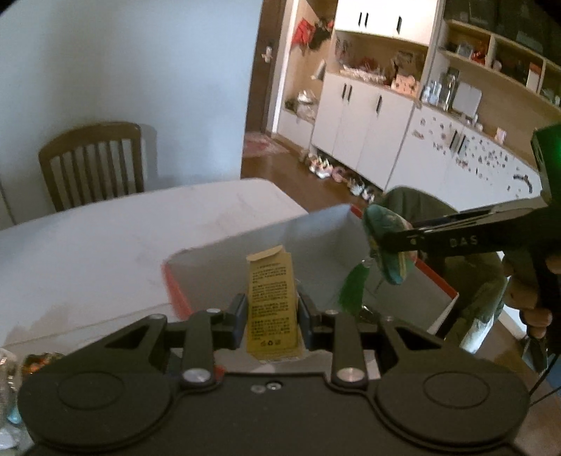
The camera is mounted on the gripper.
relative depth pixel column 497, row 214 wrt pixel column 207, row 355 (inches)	2.9
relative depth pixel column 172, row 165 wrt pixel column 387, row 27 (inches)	-8.7
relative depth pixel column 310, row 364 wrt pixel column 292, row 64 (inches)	-87.4
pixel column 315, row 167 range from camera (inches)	93.5
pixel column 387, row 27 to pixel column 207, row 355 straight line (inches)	91.6
